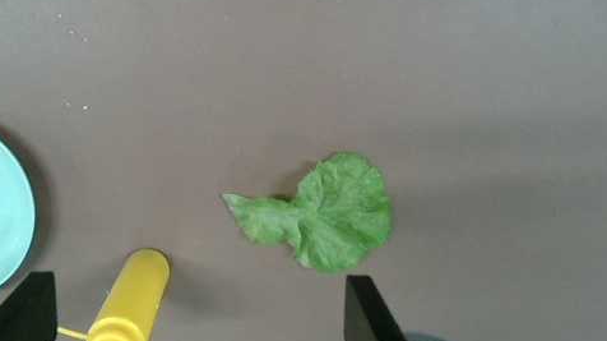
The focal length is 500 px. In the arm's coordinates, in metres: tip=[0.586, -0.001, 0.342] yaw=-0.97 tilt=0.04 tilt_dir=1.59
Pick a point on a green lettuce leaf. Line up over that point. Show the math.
Green lettuce leaf: at (334, 220)
Spot straight below the gripper: (234, 132)
Error right in the image ≈ 0.102 m
Error up in the image ≈ -0.090 m
Image right, in the arm's axes = (cos(yaw), sin(yaw)) = (cos(-0.97), sin(-0.97)) = (0.565, -0.825)
Image up, in the arm's axes = (-sin(yaw), cos(yaw)) = (0.825, 0.565)
Move = error right × image right + error up × image up = 0.102 × (0.565, -0.825) + (-0.090) × (0.825, 0.565) = (-0.017, -0.135) m
New position = tip + move = (0.586, -0.001) + (-0.017, -0.135) = (0.569, -0.136) m
Length of the move = √((-0.017)² + (-0.135)²) = 0.136 m
Lined up before the move (within 0.02 m)? 0.136 ≥ 0.02, so no
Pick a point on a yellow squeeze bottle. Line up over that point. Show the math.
Yellow squeeze bottle: at (116, 337)
Spot straight below the gripper: (234, 132)
Error right in the image ≈ -0.089 m
Error up in the image ≈ -0.138 m
Image right, in the arm's axes = (cos(yaw), sin(yaw)) = (cos(-0.97), sin(-0.97)) = (0.565, -0.825)
Image up, in the arm's axes = (-sin(yaw), cos(yaw)) = (0.825, 0.565)
Move = error right × image right + error up × image up = -0.089 × (0.565, -0.825) + (-0.138) × (0.825, 0.565) = (-0.164, -0.005) m
New position = tip + move = (0.586, -0.001) + (-0.164, -0.005) = (0.422, -0.006) m
Length of the move = √((-0.164)² + (-0.005)²) = 0.164 m
Lined up before the move (within 0.02 m)? 0.164 ≥ 0.02, so no
